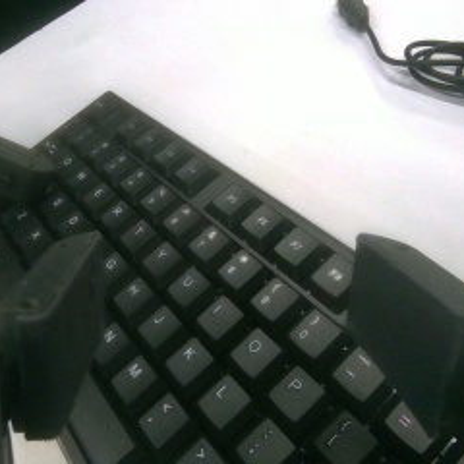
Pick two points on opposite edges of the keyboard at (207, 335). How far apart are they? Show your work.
Actual size ≈ 12.7 cm
Edges: (60, 437), (340, 244)
Size in pixels = √((340 − 60)² + (437 − 244)²) = 340 px
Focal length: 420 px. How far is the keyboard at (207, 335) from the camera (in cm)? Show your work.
Depth = focal length × actual size ÷ size in pixels = 420 × 12.7 ÷ 340 = 15.7 cm
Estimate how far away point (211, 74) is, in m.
0.289
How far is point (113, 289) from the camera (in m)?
0.179
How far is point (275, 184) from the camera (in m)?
0.217
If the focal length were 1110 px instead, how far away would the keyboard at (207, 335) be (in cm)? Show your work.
Depth = focal length × actual size ÷ size in pixels = 1110 × 12.7 ÷ 340 = 41.5 cm
